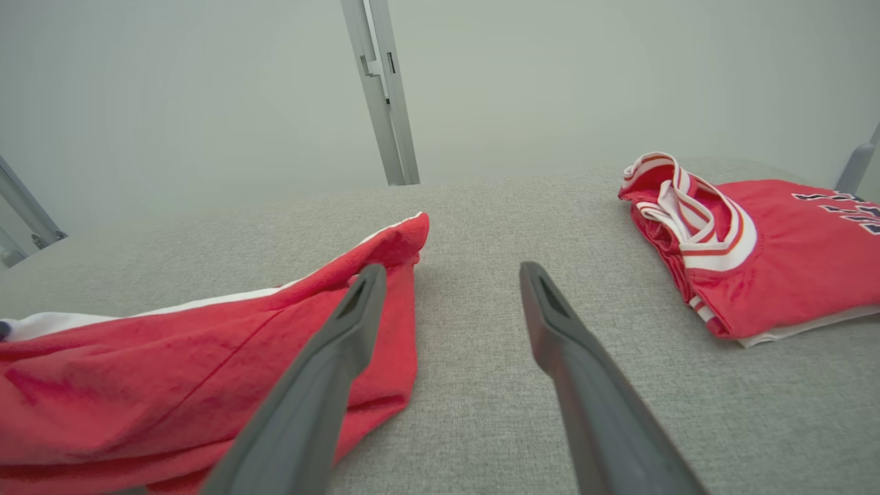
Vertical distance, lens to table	181 mm.
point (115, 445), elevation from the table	36 mm.
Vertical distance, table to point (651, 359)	0 mm.
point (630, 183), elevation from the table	21 mm.
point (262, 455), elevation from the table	126 mm.
